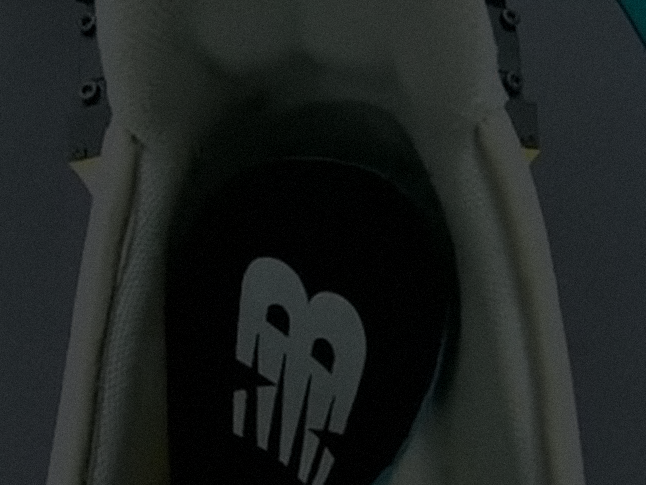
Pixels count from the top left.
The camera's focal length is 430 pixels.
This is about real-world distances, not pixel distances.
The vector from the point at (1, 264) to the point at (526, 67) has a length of 244 mm.
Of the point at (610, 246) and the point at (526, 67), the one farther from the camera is the point at (526, 67).
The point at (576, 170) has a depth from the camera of 153 mm.
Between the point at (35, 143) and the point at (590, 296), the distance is 240 mm.
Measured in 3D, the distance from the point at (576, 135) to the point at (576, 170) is 18 mm.
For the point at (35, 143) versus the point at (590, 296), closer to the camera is the point at (590, 296).
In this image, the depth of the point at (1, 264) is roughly 142 mm.
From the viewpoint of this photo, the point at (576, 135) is 158 mm away.
